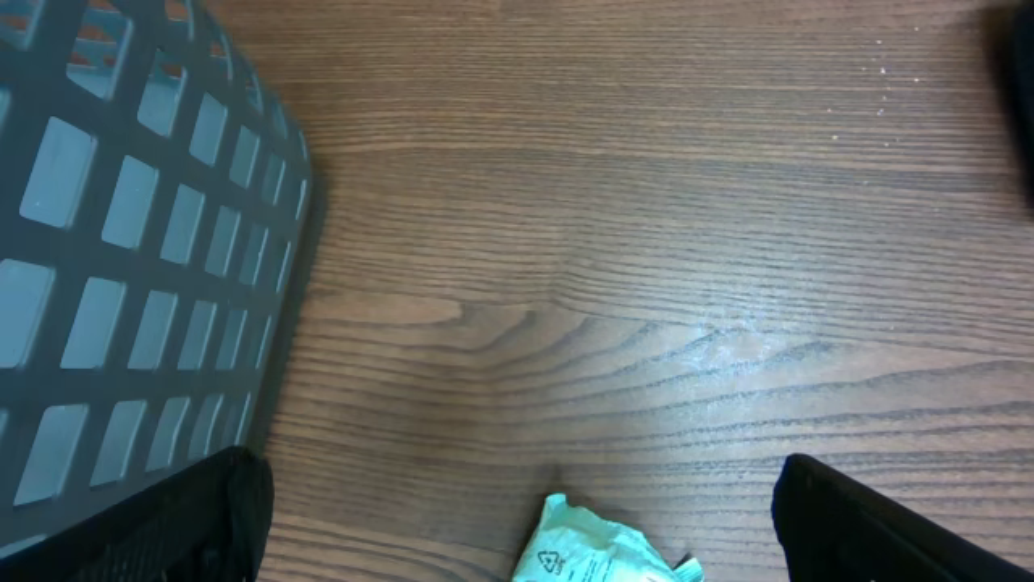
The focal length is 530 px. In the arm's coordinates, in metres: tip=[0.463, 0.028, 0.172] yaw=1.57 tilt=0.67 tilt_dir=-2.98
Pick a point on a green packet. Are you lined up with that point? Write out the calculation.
Green packet: pixel (584, 548)
Where the gripper would land if lowered straight down: (557, 428)
Offset right in the image ~ 0.013 m
Offset up in the image ~ -0.050 m
Image right, in the arm's axes = (cos(yaw), sin(yaw)) = (cos(1.57), sin(1.57)) = (0.001, 1.000)
Image up, in the arm's axes = (-sin(yaw), cos(yaw)) = (-1.000, 0.001)
Move = offset right * image right + offset up * image up = 0.013 * (0.001, 1.000) + (-0.050) * (-1.000, 0.001) = (0.050, 0.013) m
Goal = tip + move = (0.463, 0.028) + (0.050, 0.013) = (0.513, 0.041) m
Length of the move = sqrt(0.050**2 + 0.013**2) = 0.052 m
Lined up (within 0.02 m)? 0.052 >= 0.02, so no
